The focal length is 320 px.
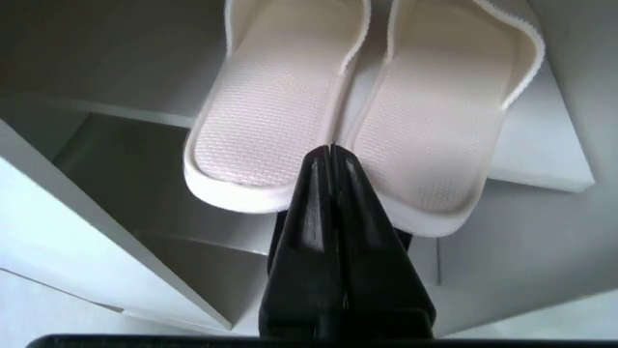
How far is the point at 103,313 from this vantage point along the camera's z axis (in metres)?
0.631

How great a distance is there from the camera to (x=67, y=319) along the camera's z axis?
614 mm

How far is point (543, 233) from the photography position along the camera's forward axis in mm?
207

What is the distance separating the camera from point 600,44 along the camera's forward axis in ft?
0.581

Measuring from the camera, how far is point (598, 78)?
0.579 ft

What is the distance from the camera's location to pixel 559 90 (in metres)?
0.207

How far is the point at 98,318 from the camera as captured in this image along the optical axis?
24.56 inches

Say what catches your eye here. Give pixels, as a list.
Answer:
- white slippers (279, 126)

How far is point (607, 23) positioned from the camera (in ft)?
0.566
